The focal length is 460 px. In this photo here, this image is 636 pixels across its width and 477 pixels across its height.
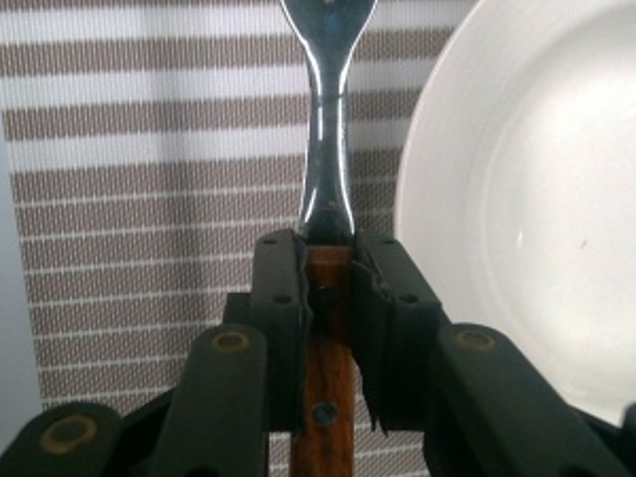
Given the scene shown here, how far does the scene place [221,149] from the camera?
0.567 ft

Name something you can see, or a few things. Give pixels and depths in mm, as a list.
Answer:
- plate (598,198): 195 mm

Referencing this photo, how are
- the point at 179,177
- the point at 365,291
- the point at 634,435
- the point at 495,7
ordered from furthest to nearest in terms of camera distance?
the point at 179,177, the point at 495,7, the point at 365,291, the point at 634,435

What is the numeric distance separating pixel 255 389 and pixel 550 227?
0.171m

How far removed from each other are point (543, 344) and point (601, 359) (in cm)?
2.7

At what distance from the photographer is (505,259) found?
0.190 m

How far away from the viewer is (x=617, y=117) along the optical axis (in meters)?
0.192

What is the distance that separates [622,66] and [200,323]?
19.1cm

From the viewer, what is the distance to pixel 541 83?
0.176m

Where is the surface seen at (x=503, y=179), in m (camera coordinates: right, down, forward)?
(0.072, -0.023, 0.186)

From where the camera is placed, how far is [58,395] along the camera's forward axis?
0.564 ft

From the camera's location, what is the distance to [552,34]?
16.1cm

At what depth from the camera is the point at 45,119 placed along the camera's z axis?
15.9cm

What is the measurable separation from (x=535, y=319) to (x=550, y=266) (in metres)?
0.023

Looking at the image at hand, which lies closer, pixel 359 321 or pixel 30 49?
pixel 359 321

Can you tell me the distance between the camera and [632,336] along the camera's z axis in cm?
20.3

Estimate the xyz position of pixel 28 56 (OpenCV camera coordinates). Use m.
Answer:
(-0.103, -0.065, 0.155)
